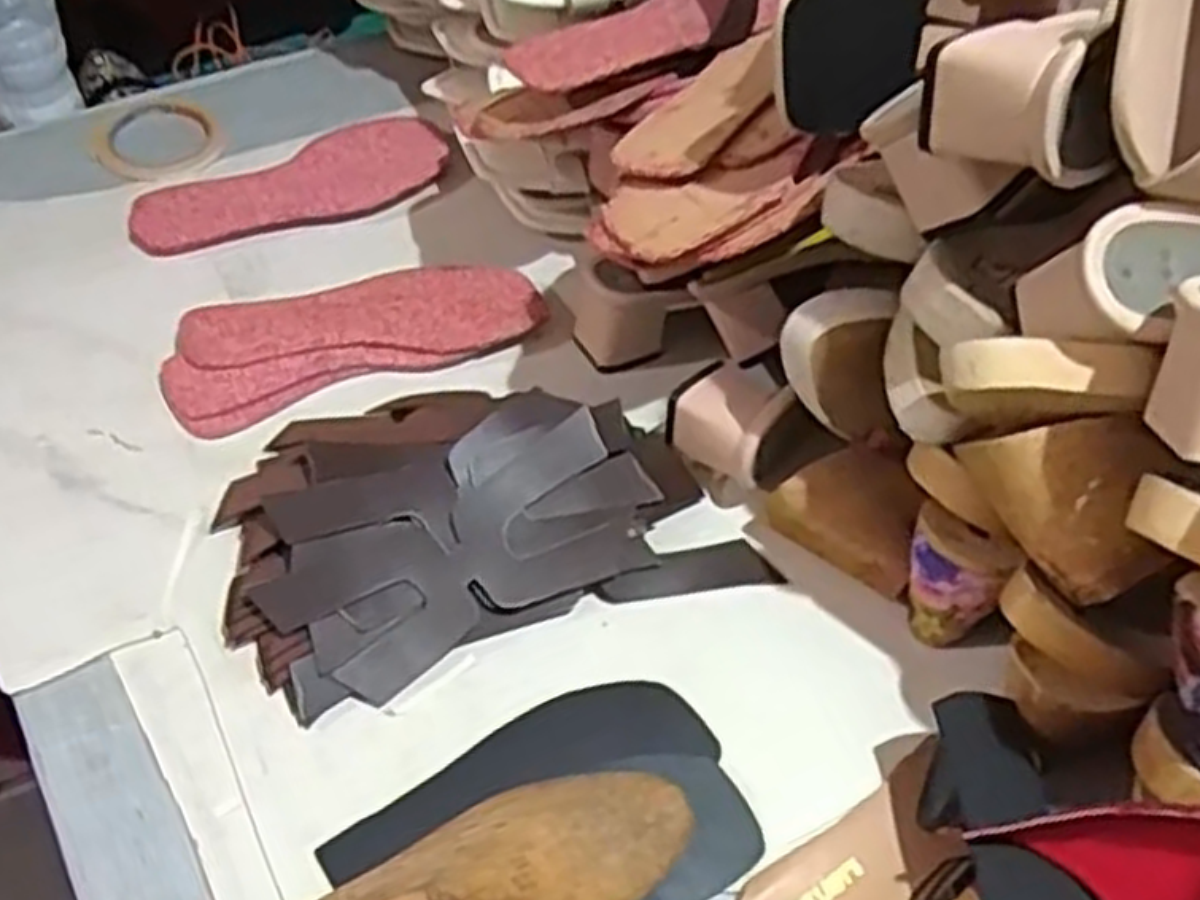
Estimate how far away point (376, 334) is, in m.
0.750
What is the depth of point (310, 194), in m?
0.829
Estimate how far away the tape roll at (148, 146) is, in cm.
88.0
